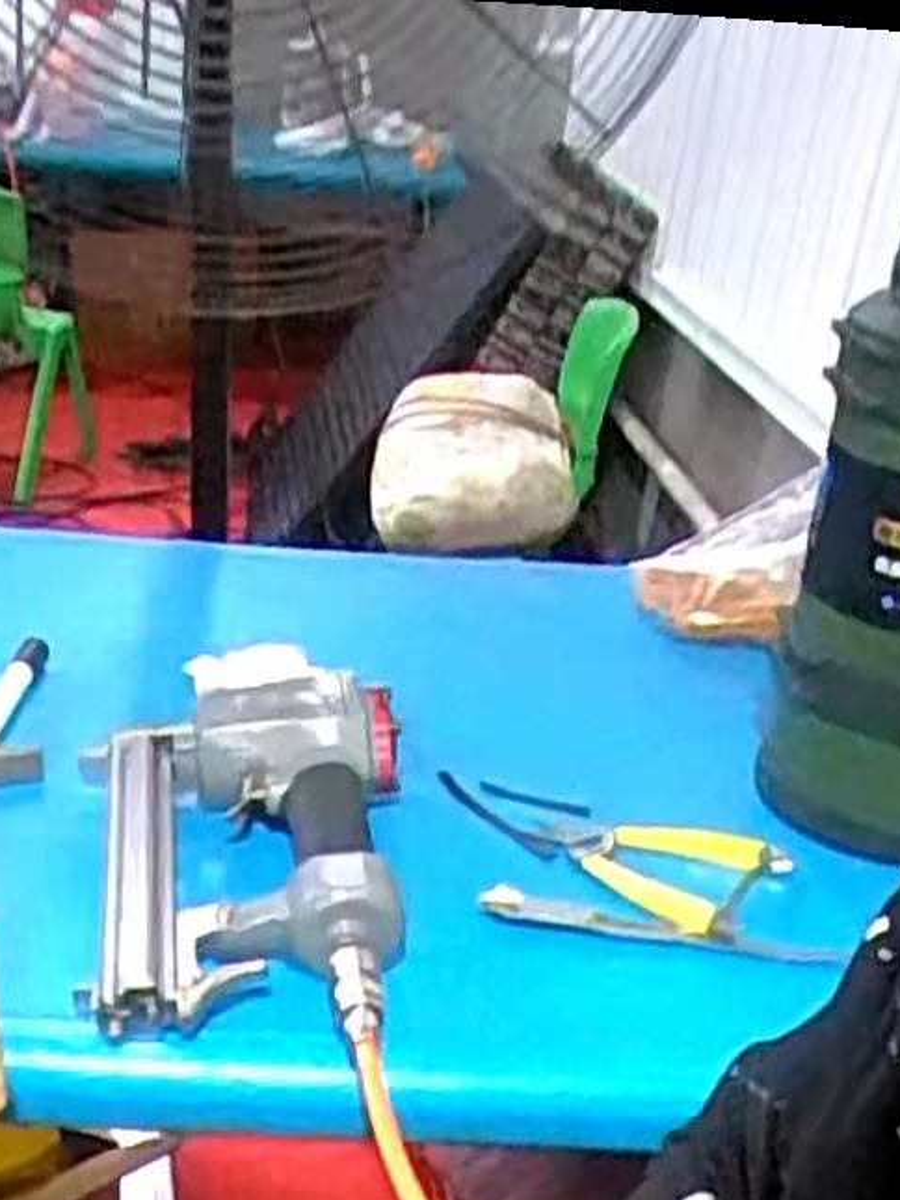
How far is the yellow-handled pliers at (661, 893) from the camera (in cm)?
76.5
